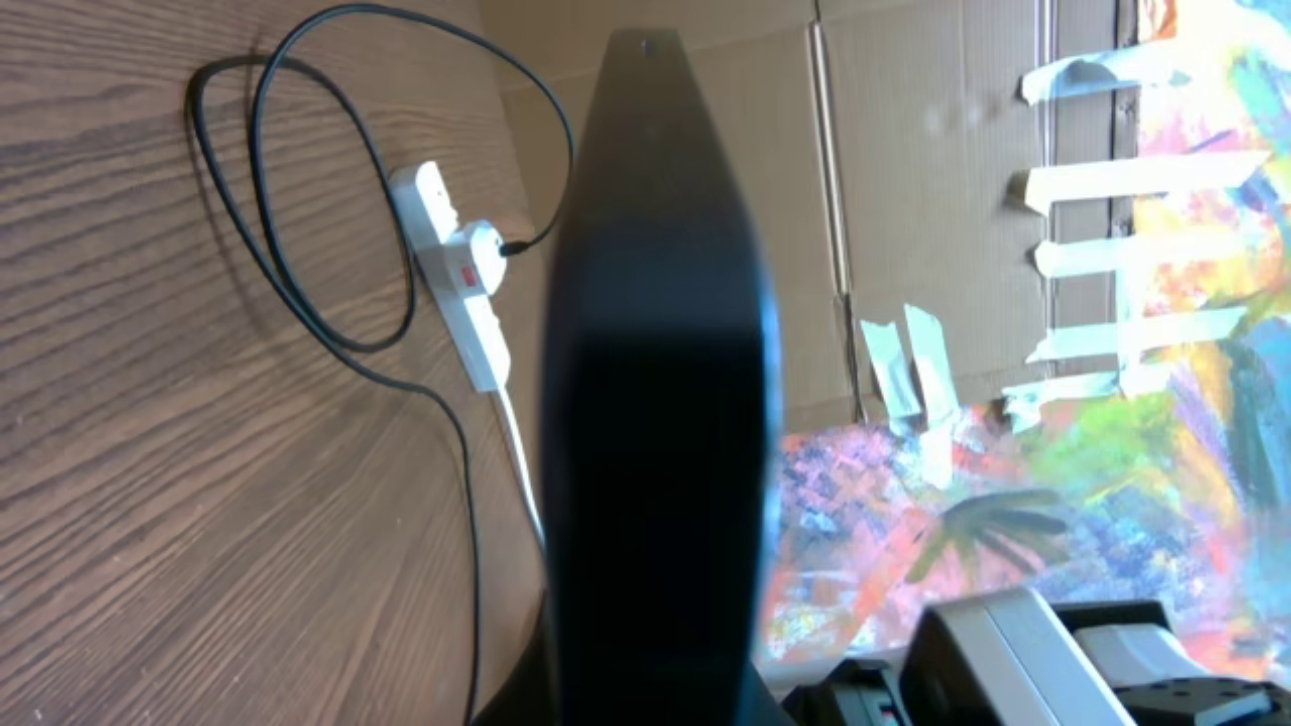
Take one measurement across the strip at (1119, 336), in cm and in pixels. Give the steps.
Actual size ≈ 32.1 cm
Endpoints: (1038, 347), (1238, 322)
Apparent size = √((1238 - 1038)² + (347 - 322)²) = 202 px
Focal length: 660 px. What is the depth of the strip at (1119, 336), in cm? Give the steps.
Depth = focal length × actual size / apparent size = 660 × 32.1 / 202 = 104.9 cm
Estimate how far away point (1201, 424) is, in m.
1.10
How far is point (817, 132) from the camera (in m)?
0.93
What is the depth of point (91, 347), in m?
0.23
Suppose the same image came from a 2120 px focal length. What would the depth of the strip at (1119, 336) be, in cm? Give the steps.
Depth = focal length × actual size / apparent size = 2120 × 32.1 / 202 = 336.9 cm
